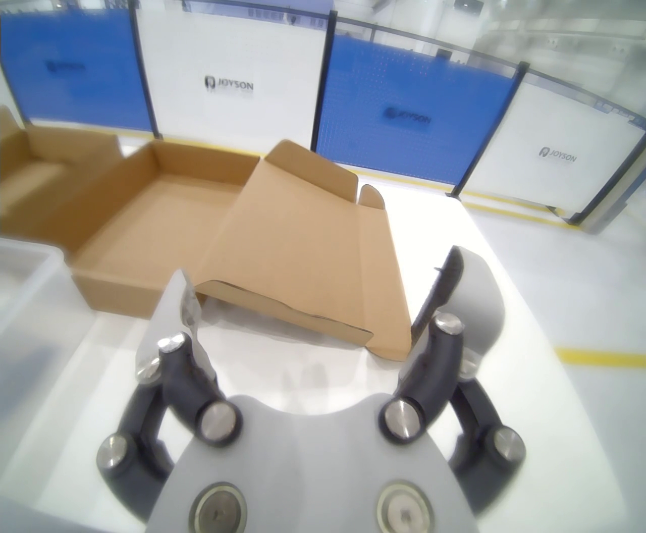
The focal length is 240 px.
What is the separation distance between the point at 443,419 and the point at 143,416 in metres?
0.280

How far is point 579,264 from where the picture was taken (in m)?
2.017

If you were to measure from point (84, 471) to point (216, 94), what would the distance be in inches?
99.06

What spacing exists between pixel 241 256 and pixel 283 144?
0.259 m

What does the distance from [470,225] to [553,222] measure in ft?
9.863

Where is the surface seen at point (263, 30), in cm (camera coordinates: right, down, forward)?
(-38.3, -169.7, 170.3)

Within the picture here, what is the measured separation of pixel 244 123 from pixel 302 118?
0.542m

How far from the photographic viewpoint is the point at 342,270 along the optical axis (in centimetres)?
34.2

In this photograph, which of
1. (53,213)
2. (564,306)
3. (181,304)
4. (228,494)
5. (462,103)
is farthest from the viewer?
(462,103)

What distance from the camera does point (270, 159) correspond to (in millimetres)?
446

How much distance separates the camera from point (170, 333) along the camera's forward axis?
8.4cm

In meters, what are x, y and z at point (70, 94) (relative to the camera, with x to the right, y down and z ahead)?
(-2.274, -1.545, 2.056)

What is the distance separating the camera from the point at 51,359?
213 mm

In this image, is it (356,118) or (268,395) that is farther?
(356,118)

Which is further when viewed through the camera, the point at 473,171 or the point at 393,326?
the point at 473,171

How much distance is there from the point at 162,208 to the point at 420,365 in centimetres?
46.7

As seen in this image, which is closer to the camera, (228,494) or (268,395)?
(228,494)

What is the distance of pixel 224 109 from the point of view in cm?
211.0

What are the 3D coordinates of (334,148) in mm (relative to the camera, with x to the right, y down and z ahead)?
(180, -1047, 2269)

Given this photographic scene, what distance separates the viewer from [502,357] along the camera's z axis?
1.004 ft

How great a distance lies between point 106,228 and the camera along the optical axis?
0.365m

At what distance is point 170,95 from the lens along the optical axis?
6.734 feet

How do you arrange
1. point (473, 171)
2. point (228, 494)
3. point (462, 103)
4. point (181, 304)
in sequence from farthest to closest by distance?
point (473, 171) → point (462, 103) → point (181, 304) → point (228, 494)
